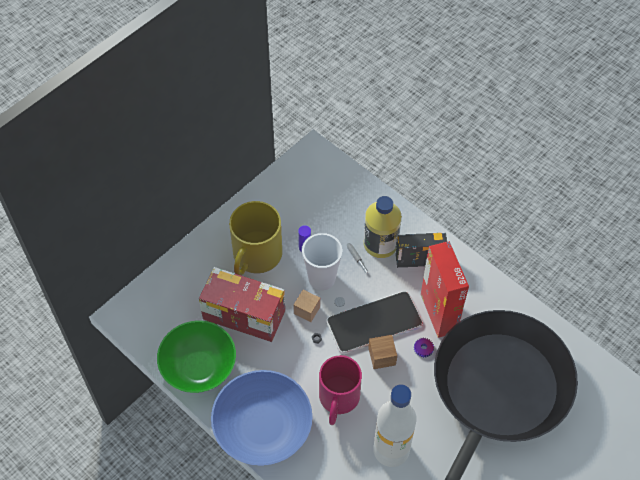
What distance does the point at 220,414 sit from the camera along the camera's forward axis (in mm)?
1723

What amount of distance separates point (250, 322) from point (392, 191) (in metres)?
0.404

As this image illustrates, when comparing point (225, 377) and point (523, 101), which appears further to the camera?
point (523, 101)

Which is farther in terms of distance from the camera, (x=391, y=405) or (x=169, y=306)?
(x=169, y=306)

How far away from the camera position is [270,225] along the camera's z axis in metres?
1.901

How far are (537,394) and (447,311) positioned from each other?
21.2 cm

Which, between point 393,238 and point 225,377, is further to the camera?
point 393,238

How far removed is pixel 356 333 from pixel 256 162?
1.911 feet

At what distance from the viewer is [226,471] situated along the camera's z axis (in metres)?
2.443

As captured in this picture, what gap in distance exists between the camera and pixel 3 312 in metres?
2.660

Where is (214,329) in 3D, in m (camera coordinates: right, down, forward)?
(-0.182, 0.154, 1.791)

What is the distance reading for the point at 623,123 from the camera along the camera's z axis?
2.985 meters

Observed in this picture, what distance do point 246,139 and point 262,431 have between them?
68.1 centimetres

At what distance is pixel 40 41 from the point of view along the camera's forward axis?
314.2 cm

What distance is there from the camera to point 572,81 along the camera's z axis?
306.6 centimetres

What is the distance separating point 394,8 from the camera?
10.555 feet

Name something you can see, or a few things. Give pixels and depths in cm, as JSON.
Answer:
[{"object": "pan", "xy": [503, 379], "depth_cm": 177.8}, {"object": "bowl", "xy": [196, 356], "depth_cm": 179.8}]

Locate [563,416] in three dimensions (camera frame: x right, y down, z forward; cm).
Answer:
(39.8, 28.9, 170.1)
